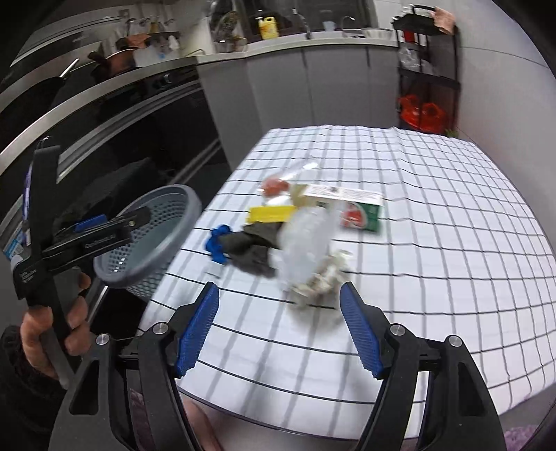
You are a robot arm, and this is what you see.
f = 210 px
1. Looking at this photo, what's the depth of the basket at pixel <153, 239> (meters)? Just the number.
0.504
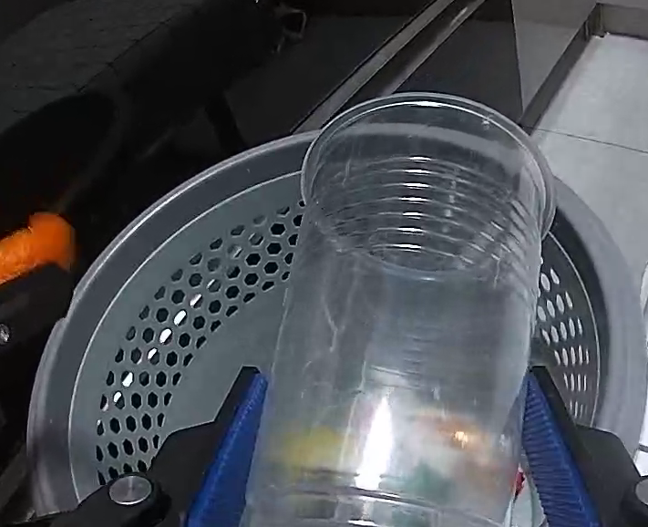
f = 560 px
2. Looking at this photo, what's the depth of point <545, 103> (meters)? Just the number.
0.964
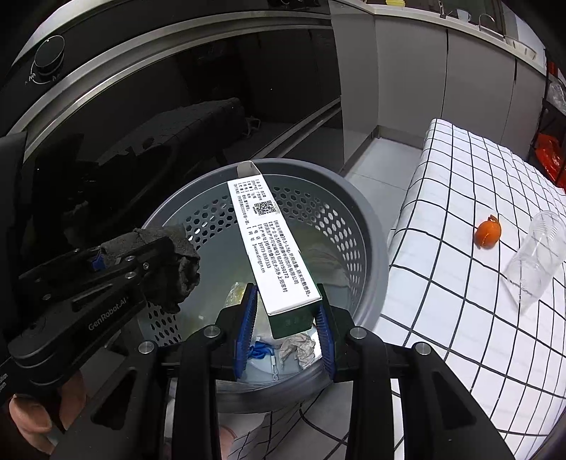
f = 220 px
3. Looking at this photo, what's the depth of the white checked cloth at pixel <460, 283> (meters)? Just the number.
0.143
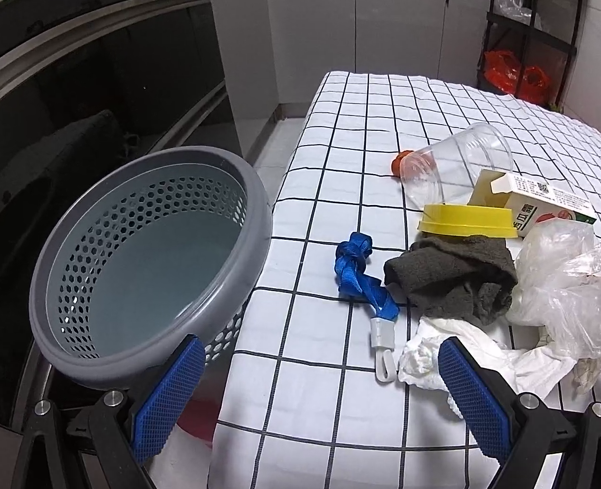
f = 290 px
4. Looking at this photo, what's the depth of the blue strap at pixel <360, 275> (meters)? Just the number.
0.187
